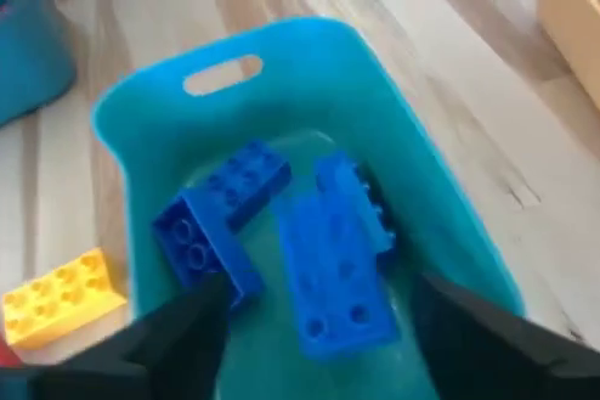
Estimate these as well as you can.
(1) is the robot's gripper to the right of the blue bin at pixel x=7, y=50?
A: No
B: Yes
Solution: B: Yes
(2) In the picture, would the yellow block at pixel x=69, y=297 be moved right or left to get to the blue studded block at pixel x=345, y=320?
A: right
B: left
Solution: A: right
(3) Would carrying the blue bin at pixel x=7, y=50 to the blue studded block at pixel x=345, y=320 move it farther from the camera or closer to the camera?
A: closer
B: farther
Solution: A: closer
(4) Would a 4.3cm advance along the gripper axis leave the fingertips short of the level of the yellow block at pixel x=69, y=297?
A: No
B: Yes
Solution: B: Yes
